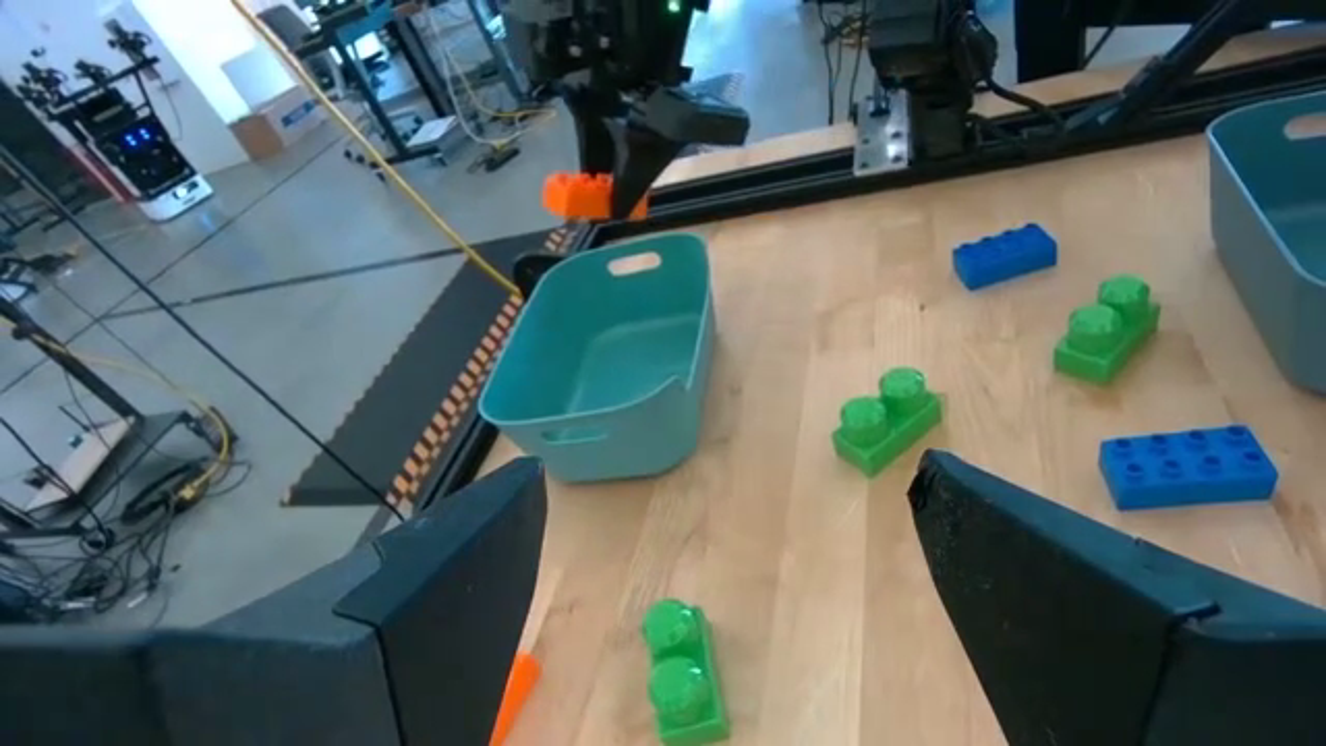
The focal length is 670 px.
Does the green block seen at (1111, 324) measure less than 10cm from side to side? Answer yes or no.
yes

